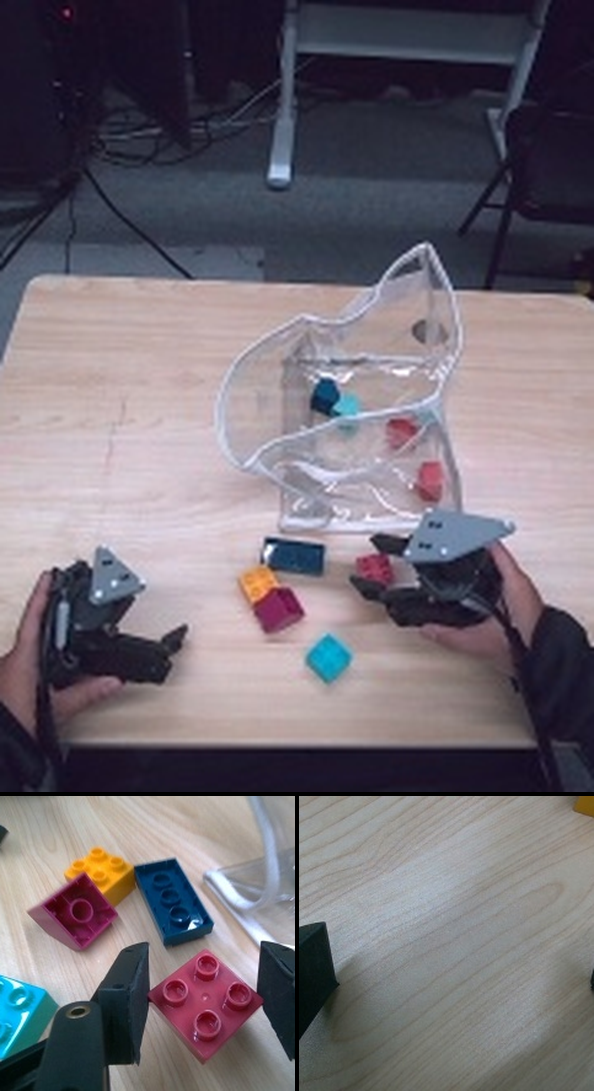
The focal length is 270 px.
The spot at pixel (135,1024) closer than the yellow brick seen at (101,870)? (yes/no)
Yes
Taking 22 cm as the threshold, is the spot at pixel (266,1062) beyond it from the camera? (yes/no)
No
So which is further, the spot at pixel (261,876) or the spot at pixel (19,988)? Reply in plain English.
The spot at pixel (261,876) is farther.
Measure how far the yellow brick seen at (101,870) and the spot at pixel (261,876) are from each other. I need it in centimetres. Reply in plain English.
11.6 cm
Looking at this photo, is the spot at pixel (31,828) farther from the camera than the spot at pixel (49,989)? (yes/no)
Yes
